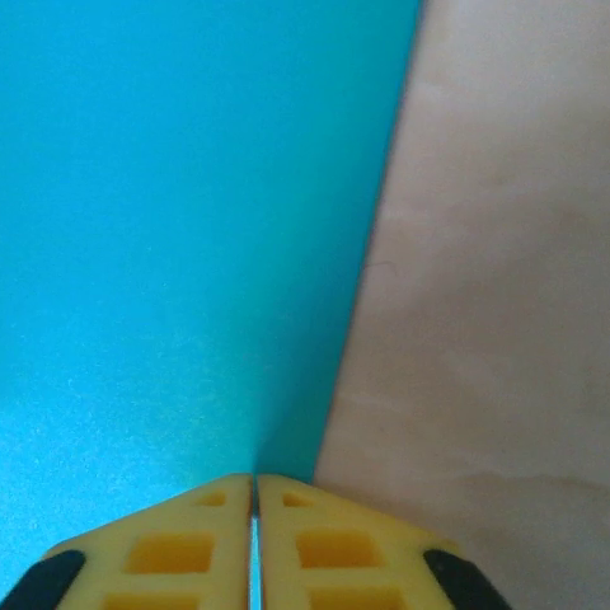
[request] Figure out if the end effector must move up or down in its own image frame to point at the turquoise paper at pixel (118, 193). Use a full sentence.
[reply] In the wrist camera frame, the gripper points at the turquoise paper by going up.
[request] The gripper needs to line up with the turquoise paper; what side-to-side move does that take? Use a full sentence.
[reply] Measured left/right from the fingertips, the turquoise paper sits 2.4 cm left.
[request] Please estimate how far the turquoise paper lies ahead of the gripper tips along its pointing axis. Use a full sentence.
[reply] For the fingertips to be even with the turquoise paper, the arm must advance 2.0 cm.
